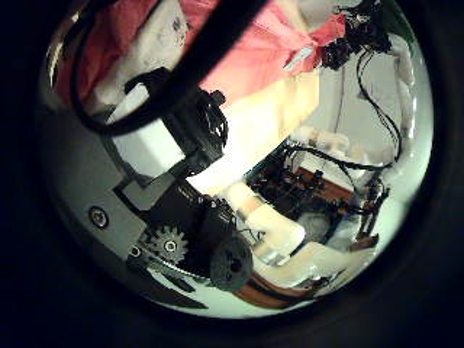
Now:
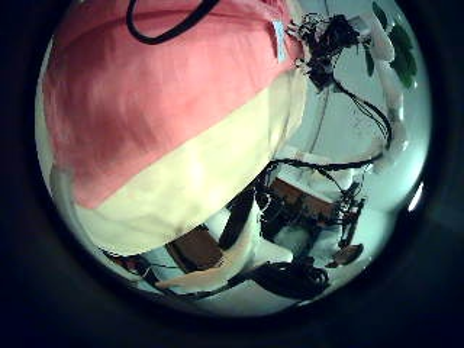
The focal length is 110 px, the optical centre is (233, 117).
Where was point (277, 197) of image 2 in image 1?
[294, 176]
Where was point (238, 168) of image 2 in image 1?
[250, 138]
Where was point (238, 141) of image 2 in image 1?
[246, 111]
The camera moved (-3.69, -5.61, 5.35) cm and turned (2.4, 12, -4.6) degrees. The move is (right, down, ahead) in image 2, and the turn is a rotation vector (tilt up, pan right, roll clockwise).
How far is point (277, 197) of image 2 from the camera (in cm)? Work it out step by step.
Same point in image 1: (294, 176)
Lens distortion: too large to triangulate
Depth by eye: about 39.4 cm
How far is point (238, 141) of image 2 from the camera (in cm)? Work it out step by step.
Same point in image 1: (246, 111)
Lens distortion: small
Without the rotation = (246, 111) rotated by (-2.4, -12, 4.6) degrees = (223, 116)
Disparity in y = 116 - 141 = -25 px
Pixels from centre = 116 - 117 = -1 px
Depth = (focal length * move down - pixels from centre * move ahead) / disparity = (110 * (-5.61) - (-1) * 5.35) / (-25) = (-617.1 - (-5.35)) / (-25) = -611.75 / (-25) = 24.5 cm
